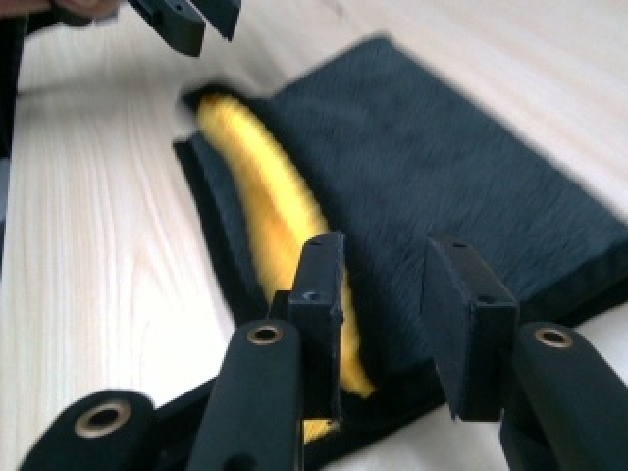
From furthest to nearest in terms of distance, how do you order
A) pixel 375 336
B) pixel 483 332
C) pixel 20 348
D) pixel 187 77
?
pixel 187 77
pixel 20 348
pixel 375 336
pixel 483 332

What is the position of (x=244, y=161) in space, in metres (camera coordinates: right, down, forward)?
(-0.033, -0.035, 0.207)

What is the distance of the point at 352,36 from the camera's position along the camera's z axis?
1.024ft

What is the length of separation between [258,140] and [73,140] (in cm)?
16.4

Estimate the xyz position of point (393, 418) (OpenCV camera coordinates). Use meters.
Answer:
(0.023, 0.054, 0.123)

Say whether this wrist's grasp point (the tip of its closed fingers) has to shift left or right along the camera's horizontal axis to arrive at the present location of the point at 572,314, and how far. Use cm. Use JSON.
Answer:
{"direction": "right", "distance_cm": 7.1}

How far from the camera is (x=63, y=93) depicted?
0.345 metres

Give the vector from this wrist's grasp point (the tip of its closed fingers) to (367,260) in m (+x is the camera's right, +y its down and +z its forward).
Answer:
(0.006, 0.003, 0.057)

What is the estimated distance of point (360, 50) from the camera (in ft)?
0.869

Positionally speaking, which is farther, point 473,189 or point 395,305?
point 473,189

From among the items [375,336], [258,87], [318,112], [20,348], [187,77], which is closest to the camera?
[375,336]

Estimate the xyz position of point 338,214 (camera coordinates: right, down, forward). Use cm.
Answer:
(1.1, -0.9, 18.9)

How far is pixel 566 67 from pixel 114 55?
0.347 m

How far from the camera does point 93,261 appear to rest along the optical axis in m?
0.220

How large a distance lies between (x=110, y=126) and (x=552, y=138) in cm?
27.6

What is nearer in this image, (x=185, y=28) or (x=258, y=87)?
(x=185, y=28)

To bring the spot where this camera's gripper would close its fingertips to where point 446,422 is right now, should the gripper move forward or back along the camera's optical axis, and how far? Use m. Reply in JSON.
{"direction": "forward", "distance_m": 0.026}

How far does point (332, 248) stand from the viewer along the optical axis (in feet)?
0.296

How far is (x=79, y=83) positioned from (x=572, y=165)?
359 millimetres

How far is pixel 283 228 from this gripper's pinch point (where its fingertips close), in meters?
0.068

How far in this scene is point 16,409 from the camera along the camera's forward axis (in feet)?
0.580

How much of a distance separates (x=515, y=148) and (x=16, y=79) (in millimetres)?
404

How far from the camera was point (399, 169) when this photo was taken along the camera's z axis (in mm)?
200

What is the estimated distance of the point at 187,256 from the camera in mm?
209

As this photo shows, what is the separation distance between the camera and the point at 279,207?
17.9 centimetres

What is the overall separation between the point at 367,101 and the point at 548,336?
0.632 feet
